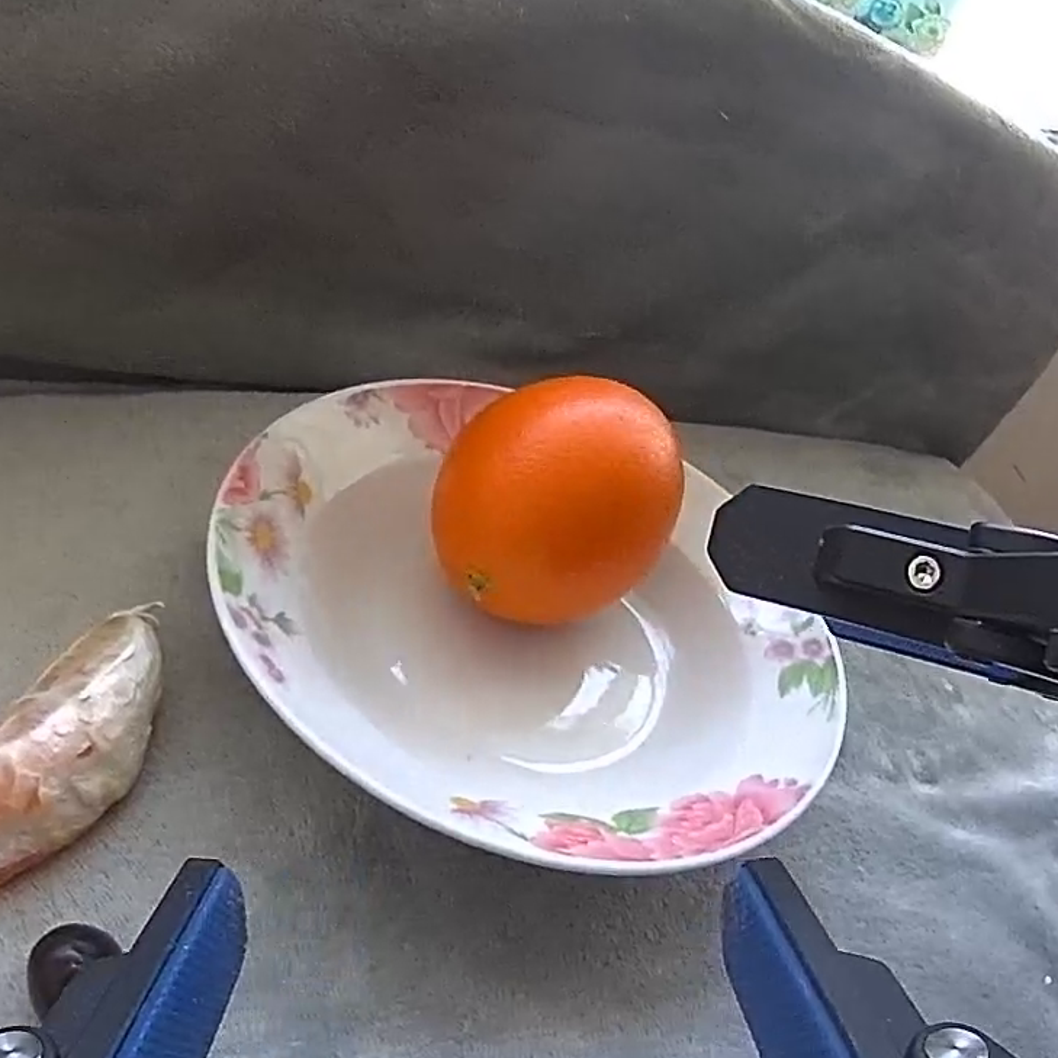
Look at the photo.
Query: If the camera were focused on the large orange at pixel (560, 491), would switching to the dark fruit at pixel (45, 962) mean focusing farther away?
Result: no
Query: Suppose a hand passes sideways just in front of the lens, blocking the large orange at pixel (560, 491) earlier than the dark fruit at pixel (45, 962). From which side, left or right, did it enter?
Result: right
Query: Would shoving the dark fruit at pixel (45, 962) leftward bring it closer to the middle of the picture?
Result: no
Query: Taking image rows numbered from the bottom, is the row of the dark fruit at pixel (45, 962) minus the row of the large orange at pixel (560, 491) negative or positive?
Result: negative
